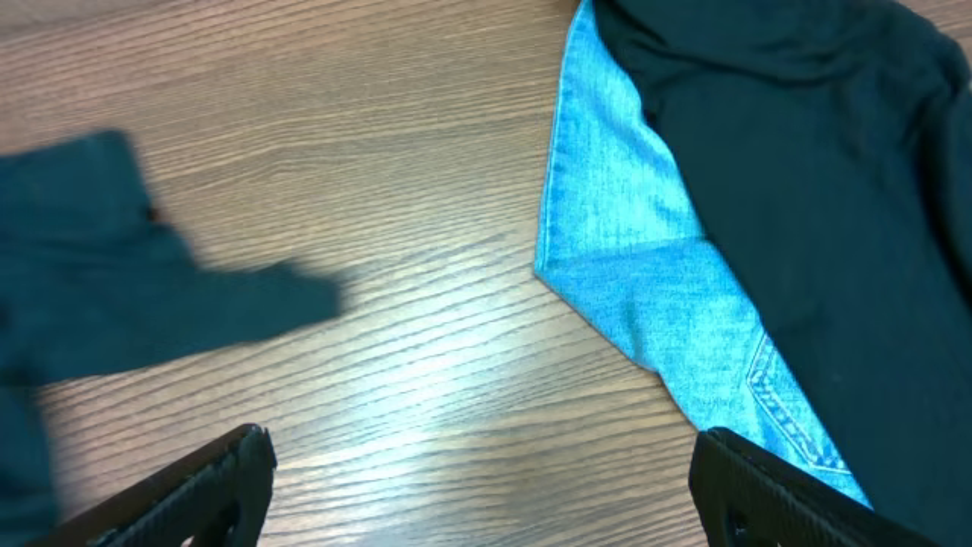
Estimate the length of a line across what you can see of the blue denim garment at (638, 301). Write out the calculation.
True size ≈ 9.7 cm
Edges: (594, 326), (720, 256)
Size in pixels = √((720 − 594)² + (326 − 256)²) = 144 px
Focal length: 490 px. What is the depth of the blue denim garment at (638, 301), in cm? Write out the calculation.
Distance from the camera = focal length × true size / size in pixels = 490 × 9.7 / 144 = 33.0 cm
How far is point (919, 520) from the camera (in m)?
0.285
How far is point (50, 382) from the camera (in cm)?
32.4
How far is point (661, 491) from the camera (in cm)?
31.2
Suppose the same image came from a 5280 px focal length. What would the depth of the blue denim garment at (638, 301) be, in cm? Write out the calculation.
Distance from the camera = focal length × true size / size in pixels = 5280 × 9.7 / 144 = 355.7 cm
